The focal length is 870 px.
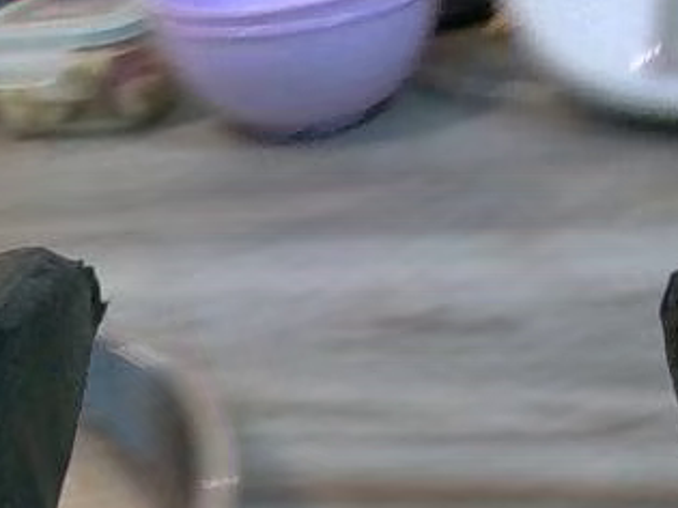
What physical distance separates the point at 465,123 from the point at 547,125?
0.04 metres

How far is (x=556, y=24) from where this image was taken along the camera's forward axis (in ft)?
1.20

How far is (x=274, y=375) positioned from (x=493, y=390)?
2.51 inches

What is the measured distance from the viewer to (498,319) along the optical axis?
26.8 cm

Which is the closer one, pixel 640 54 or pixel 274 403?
pixel 274 403

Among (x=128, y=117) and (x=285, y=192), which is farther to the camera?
(x=128, y=117)

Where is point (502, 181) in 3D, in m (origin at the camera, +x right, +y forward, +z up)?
(0.066, 0.352, 0.029)

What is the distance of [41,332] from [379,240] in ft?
0.80

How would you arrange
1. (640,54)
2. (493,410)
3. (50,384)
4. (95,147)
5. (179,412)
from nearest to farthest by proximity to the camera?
1. (50,384)
2. (179,412)
3. (493,410)
4. (640,54)
5. (95,147)

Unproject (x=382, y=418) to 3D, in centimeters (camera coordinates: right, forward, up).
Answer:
(1.2, 23.4, -4.4)

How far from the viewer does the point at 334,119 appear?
40.5cm

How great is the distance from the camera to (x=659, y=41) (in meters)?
0.35

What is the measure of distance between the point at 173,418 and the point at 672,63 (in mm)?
252

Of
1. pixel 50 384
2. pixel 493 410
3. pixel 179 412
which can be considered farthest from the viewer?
pixel 493 410

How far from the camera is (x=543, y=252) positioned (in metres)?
0.30

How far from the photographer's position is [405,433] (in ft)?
0.75

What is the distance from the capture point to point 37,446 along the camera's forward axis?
80mm

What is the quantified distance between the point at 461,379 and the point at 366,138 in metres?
0.19

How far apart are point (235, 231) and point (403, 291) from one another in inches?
3.37

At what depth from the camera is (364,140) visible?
40.5cm

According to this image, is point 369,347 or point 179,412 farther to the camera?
point 369,347

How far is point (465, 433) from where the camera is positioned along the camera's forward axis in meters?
0.23

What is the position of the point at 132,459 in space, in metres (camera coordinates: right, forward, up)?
(-0.047, 0.199, -0.047)
